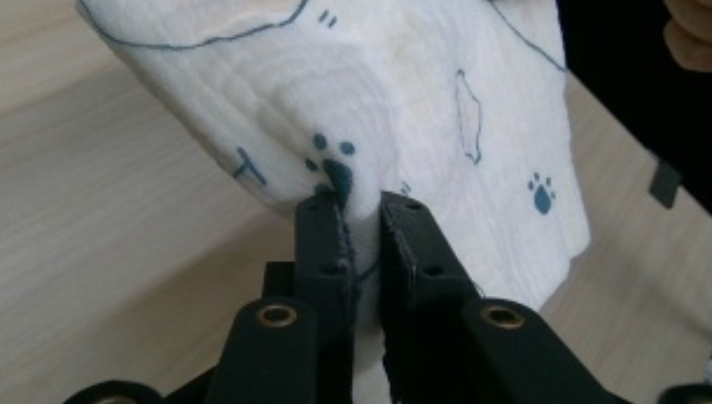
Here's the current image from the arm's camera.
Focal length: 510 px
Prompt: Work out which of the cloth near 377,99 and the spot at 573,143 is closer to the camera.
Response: cloth near 377,99

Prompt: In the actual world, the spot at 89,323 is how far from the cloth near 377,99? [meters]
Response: 0.162

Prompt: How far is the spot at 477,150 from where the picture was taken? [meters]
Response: 0.167

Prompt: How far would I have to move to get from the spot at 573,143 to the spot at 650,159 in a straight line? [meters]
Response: 0.083

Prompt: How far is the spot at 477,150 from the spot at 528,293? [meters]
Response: 0.056

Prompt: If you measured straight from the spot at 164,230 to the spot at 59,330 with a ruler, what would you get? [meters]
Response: 0.060

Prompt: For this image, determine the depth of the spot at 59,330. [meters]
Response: 0.192

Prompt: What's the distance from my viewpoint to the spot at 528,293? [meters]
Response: 0.183

